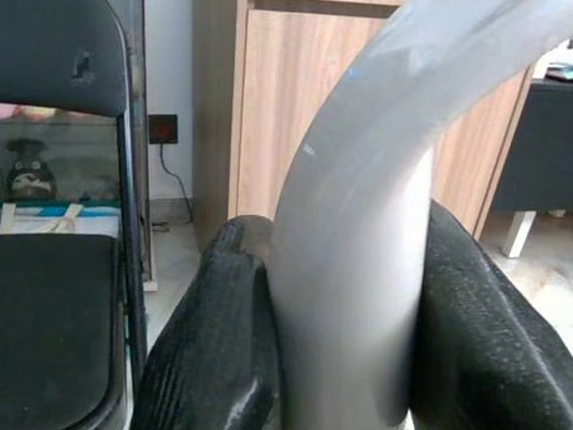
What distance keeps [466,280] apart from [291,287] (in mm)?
22

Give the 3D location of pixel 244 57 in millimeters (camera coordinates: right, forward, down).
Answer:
(-69, 812, -249)

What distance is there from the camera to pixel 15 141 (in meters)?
1.184

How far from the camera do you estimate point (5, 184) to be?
121.5 cm

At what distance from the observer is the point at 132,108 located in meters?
0.607

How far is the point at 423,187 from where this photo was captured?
0.209 ft

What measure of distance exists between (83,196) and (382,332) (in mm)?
1323

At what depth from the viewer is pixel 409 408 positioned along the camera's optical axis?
0.073m

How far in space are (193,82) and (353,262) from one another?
1.251 m

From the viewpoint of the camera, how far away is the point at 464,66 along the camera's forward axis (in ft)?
0.247

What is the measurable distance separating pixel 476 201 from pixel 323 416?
1088 mm

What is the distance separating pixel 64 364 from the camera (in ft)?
1.525

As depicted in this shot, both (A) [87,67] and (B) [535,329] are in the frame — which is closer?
(B) [535,329]

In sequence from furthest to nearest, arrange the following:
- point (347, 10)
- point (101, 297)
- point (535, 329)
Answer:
point (347, 10) → point (101, 297) → point (535, 329)

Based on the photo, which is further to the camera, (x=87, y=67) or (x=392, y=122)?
(x=87, y=67)

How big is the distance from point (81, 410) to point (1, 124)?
966 millimetres

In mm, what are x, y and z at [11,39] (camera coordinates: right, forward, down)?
(-312, 569, -199)

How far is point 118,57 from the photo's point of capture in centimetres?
59.4

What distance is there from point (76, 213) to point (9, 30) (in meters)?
0.544

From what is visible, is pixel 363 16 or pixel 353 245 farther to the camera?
pixel 363 16

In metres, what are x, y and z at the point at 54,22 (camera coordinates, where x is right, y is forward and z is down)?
(-0.266, 0.577, -0.219)

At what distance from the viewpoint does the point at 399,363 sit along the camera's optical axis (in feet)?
0.221

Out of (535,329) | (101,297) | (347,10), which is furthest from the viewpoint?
(347,10)
